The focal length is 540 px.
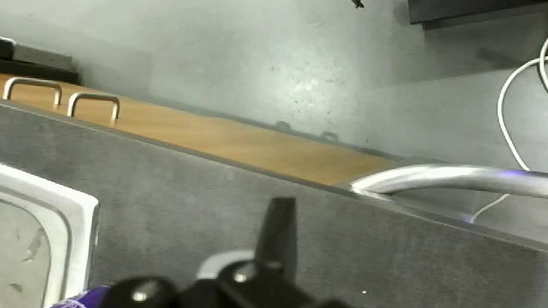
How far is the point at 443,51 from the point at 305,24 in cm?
34.8

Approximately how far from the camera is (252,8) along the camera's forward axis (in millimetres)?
1405

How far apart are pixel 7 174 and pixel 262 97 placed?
0.888 metres

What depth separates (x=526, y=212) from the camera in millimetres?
1070

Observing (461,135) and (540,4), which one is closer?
(540,4)

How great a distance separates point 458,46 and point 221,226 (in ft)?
3.013

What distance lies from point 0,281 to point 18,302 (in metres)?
0.039

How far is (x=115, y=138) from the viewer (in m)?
0.525

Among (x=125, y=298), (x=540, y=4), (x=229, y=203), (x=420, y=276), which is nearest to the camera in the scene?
(x=125, y=298)

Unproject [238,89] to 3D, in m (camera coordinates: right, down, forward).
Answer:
(-0.087, -0.166, 1.432)

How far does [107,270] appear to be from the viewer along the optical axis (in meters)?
0.532

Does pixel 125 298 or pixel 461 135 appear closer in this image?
pixel 125 298

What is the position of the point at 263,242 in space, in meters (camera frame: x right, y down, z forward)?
(-0.002, 0.021, 0.130)

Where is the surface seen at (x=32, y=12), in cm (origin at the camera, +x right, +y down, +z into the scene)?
(-67.4, -40.2, 165.6)

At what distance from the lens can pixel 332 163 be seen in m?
0.971

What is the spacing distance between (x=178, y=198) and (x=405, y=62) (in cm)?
89.4

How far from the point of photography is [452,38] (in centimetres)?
121.4

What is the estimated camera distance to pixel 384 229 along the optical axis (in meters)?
0.430

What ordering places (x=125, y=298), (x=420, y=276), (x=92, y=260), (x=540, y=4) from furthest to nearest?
(x=540, y=4) > (x=92, y=260) > (x=420, y=276) > (x=125, y=298)

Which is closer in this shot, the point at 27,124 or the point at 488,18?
the point at 27,124

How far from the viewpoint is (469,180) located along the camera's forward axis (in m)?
0.483

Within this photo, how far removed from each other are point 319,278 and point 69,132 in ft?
0.907

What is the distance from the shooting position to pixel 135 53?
1544mm
